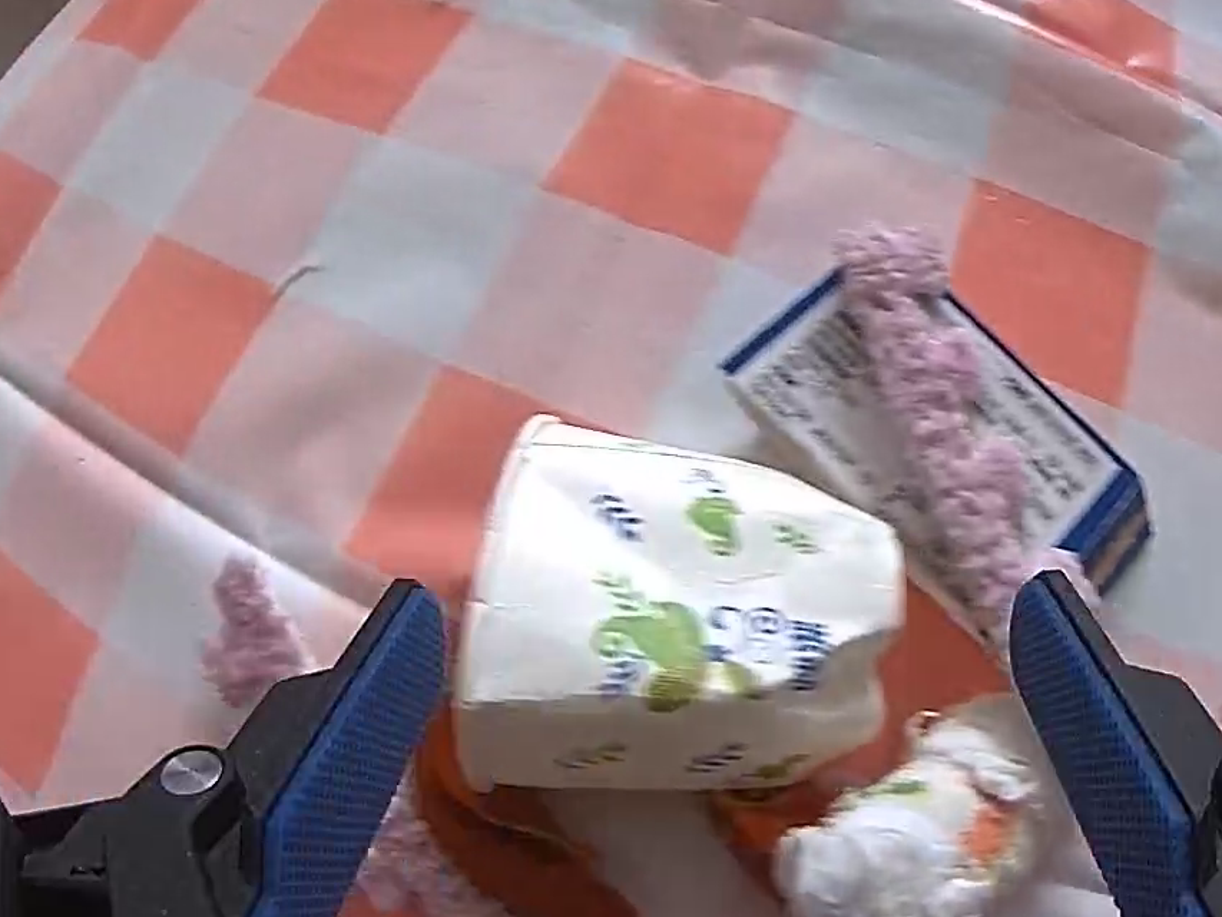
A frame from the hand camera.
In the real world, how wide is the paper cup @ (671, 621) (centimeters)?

About 7.7cm.

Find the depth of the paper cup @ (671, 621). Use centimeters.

That's 15.6cm.

